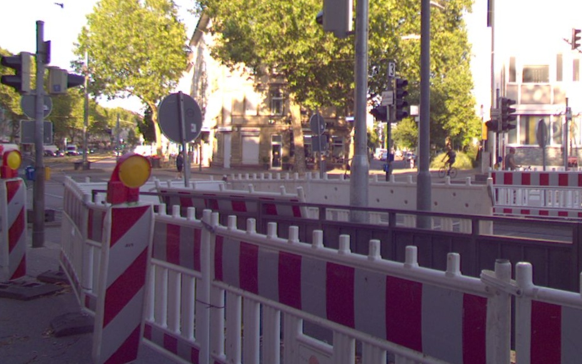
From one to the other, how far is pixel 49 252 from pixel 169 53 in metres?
51.9

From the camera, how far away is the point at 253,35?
35.7 meters

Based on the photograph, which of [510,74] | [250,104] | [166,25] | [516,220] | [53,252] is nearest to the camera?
[516,220]

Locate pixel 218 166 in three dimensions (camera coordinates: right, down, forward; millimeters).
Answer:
(-6238, -1431, 55953)

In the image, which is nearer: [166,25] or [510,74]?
[510,74]

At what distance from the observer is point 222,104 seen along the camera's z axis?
182ft

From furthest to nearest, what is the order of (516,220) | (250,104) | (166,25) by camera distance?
(166,25) > (250,104) > (516,220)

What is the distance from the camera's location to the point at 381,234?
11.7m

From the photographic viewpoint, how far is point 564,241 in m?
10.3

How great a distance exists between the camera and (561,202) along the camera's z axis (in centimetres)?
1304

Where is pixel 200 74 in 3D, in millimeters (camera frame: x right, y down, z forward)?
(-10692, -12540, 75776)

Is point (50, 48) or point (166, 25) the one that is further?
point (166, 25)

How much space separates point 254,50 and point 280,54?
1.72 meters

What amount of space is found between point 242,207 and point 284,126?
158 feet

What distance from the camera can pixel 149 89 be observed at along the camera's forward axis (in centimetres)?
6052

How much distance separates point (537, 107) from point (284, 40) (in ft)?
51.4

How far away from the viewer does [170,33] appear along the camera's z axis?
6059cm

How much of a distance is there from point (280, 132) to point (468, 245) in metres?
44.3

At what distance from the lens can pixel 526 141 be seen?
37100mm

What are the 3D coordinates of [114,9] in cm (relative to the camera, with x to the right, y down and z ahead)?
(-1729, -1661, 6309)

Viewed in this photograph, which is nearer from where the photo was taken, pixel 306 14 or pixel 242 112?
pixel 306 14

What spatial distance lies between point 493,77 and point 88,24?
42.6 m

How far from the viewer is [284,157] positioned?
177 ft
